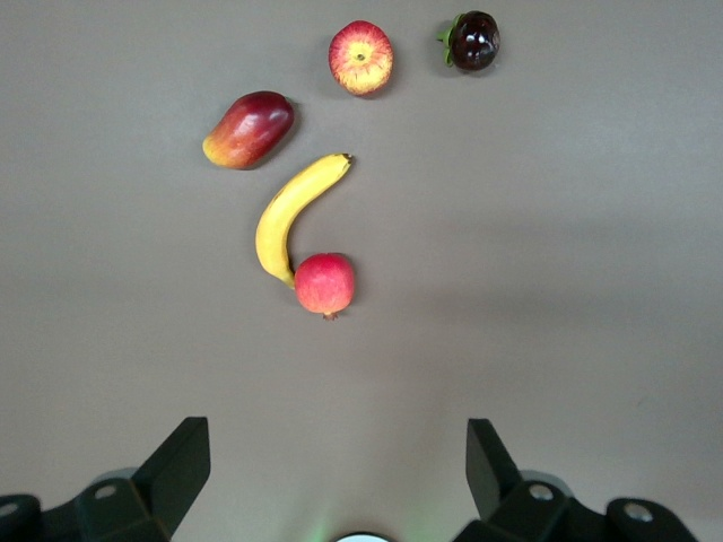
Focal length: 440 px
Input: If y increases upward from the bottom of the image, is the y of the apple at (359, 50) minus the y of the banana negative or positive?
Output: positive
Input: Suppose the image is rotated 180 degrees. Which of the apple or the banana would end up nearer the top edge?
Output: the banana
